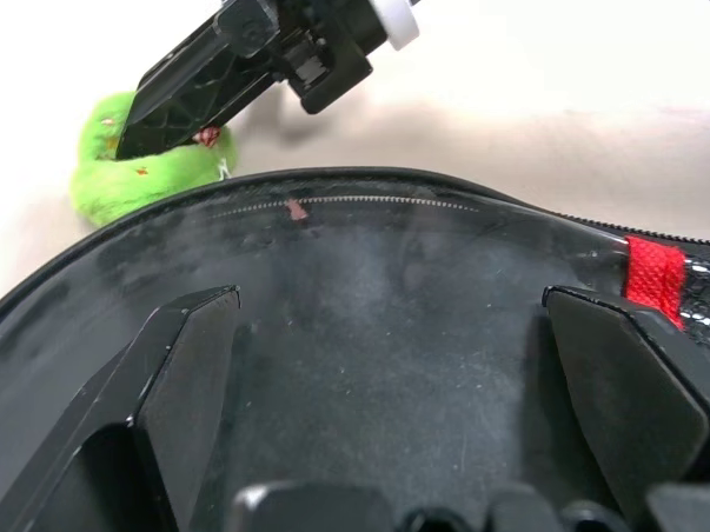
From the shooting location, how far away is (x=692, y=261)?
100 millimetres

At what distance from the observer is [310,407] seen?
3.82 inches

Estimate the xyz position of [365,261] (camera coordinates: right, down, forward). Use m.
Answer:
(0.003, -0.001, 0.118)

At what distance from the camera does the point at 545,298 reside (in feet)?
0.35

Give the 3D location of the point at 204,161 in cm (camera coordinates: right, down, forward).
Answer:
(-5.2, -3.6, 15.9)

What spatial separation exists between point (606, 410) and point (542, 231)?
4.7 centimetres

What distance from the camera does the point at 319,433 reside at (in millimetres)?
93

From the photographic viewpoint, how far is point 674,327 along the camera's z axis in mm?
74

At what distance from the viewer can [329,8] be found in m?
0.14

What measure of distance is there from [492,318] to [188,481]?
0.07 m

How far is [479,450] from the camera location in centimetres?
9.1

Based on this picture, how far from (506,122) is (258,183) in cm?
10.2

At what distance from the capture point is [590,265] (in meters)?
0.11

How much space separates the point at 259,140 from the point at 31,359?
108 mm

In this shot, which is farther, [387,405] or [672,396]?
[387,405]

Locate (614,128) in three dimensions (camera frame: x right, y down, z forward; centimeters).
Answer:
(9.5, -5.0, 16.8)

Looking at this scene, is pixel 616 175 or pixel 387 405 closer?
pixel 387 405

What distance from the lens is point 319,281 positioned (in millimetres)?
116

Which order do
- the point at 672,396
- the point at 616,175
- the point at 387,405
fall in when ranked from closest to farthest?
the point at 672,396 → the point at 387,405 → the point at 616,175

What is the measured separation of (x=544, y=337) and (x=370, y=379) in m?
0.04

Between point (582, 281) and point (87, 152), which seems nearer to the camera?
point (582, 281)

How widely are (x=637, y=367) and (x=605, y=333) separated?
1.1 cm

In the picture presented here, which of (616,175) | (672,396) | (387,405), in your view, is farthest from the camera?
(616,175)
